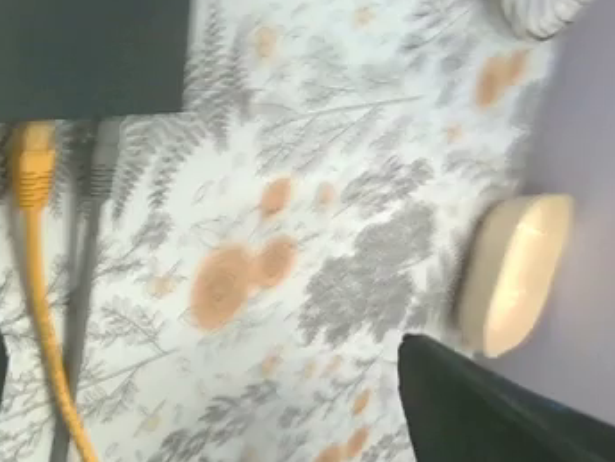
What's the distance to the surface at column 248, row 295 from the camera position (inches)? 14.9 in
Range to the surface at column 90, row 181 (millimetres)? 264 mm
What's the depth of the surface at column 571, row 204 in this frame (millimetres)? 653 mm
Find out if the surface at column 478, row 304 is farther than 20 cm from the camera yep
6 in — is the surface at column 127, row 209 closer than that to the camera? nope
